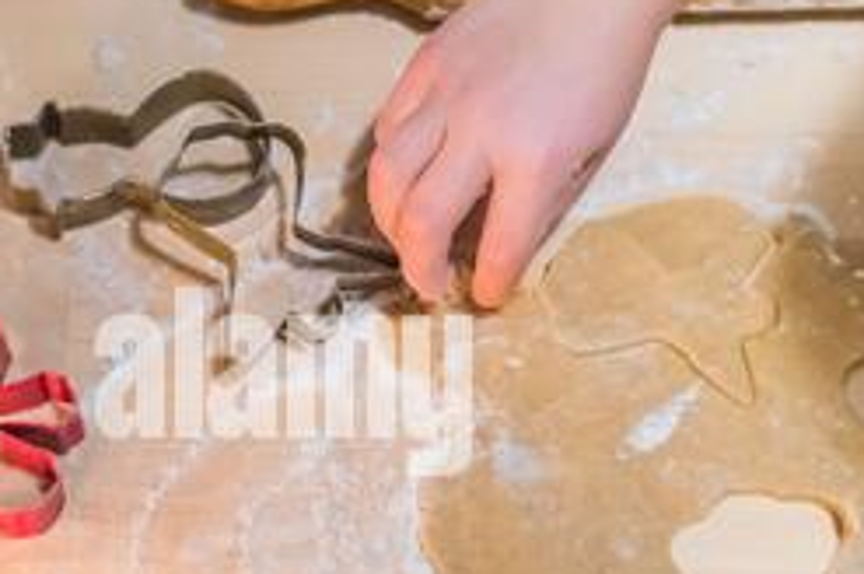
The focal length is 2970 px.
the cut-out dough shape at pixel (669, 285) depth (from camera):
85.5cm
